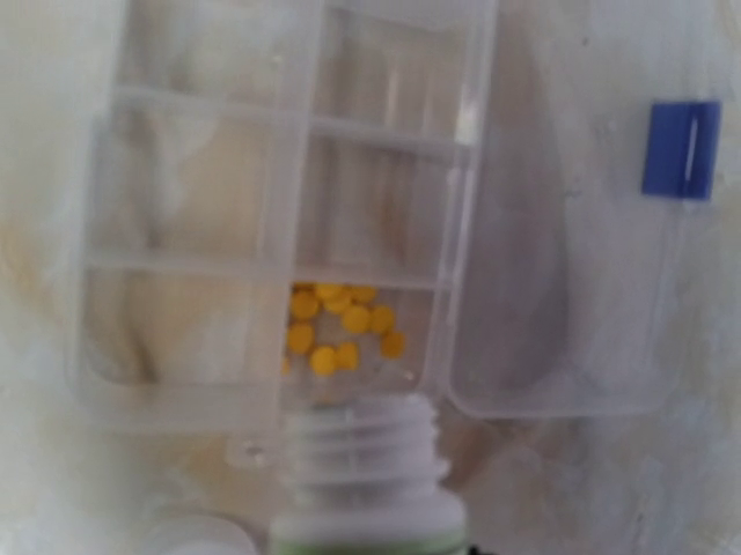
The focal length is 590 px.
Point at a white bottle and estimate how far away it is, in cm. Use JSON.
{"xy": [364, 467], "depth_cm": 7.4}
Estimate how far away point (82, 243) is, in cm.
9.4
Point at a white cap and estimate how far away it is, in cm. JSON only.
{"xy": [193, 534], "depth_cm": 10.5}
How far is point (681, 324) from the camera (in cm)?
16.2
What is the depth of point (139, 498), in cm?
10.5
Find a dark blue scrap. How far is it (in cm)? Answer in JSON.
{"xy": [686, 127], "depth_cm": 13.4}
